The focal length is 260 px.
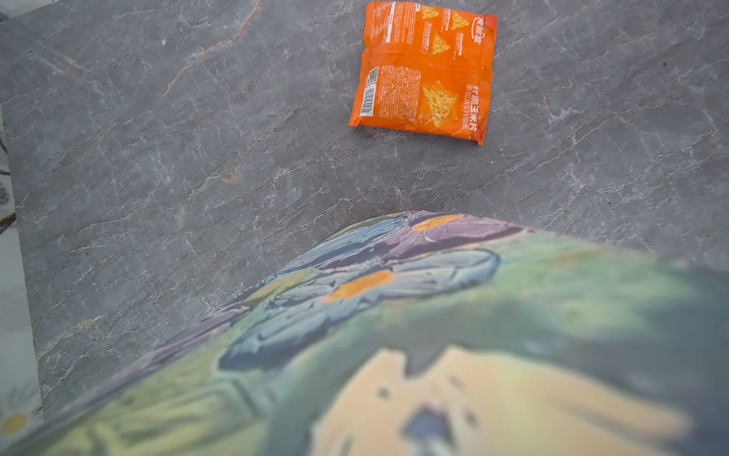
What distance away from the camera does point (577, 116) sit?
0.894 feet

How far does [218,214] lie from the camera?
29.4 centimetres

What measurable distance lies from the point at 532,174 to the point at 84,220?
1.708ft

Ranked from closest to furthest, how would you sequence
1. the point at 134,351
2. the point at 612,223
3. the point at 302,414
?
the point at 302,414, the point at 612,223, the point at 134,351

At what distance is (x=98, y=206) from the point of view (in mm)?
305

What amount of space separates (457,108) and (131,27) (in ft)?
1.34

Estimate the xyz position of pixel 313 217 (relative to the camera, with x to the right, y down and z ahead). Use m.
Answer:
(-0.066, -0.008, 0.286)

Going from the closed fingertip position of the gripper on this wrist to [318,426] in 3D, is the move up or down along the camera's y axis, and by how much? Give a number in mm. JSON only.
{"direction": "up", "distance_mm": 18}

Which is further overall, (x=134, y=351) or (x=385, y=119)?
(x=134, y=351)

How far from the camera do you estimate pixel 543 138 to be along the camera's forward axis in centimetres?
27.4

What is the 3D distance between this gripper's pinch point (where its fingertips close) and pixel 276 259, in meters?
0.22

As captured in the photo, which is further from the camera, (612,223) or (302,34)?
(302,34)

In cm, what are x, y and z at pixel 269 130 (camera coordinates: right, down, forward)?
(-12.0, -10.4, 29.5)

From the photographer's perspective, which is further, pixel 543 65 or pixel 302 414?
pixel 543 65

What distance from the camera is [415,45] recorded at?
0.26 m

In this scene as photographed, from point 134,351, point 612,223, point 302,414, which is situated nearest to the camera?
point 302,414

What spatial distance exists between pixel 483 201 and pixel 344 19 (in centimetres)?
25.3

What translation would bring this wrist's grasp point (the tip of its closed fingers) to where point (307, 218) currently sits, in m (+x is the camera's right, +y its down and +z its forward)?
(-0.073, -0.058, 0.192)

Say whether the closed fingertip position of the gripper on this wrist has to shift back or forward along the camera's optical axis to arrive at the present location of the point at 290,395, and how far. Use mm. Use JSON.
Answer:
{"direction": "back", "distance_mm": 41}

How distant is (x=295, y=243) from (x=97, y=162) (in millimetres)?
265

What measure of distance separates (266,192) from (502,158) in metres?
0.27

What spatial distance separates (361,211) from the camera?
0.928ft

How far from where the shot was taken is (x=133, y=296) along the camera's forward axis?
0.969 feet

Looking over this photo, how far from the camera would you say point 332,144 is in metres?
0.29

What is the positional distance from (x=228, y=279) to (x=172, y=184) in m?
0.13

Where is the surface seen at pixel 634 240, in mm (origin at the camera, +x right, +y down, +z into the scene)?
(270, 15, 262)

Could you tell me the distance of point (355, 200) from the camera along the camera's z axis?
284 millimetres
